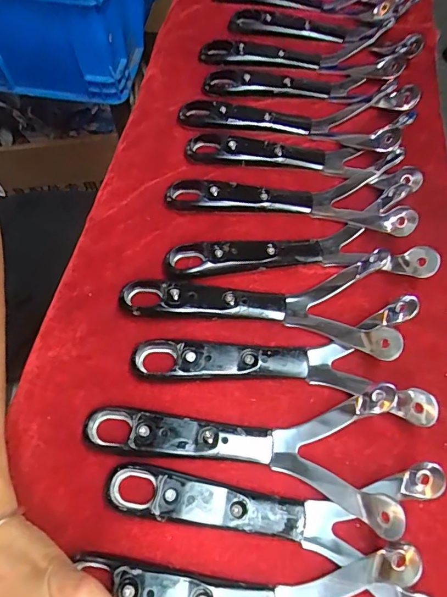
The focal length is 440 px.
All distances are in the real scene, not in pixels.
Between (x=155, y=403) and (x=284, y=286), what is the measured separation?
5.19 inches

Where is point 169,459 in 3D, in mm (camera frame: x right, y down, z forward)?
(-35, 105, 285)

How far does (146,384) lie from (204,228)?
5.39 inches

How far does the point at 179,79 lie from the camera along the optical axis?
0.44 meters

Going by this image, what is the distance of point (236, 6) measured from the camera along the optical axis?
19.72 inches

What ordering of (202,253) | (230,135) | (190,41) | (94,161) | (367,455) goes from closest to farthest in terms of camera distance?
1. (367,455)
2. (202,253)
3. (230,135)
4. (190,41)
5. (94,161)

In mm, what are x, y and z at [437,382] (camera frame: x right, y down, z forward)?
(151, 59, 308)

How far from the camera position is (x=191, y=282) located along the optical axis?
334mm

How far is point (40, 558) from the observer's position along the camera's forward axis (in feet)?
0.75

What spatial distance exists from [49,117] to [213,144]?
48.3 cm

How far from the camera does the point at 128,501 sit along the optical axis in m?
0.28

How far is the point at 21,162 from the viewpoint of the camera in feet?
2.55

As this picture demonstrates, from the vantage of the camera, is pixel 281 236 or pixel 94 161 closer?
pixel 281 236

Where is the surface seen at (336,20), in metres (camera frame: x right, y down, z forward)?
(0.129, -0.317, 0.499)

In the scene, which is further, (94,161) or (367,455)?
(94,161)

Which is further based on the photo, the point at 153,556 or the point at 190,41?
the point at 190,41

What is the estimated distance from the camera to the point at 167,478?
27.1cm

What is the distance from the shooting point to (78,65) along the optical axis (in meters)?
0.54

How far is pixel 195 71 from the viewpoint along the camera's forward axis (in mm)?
446

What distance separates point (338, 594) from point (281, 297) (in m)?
0.19

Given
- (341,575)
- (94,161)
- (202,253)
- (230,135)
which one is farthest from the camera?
(94,161)

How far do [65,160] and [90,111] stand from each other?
9.6cm

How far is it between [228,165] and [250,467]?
25.3cm
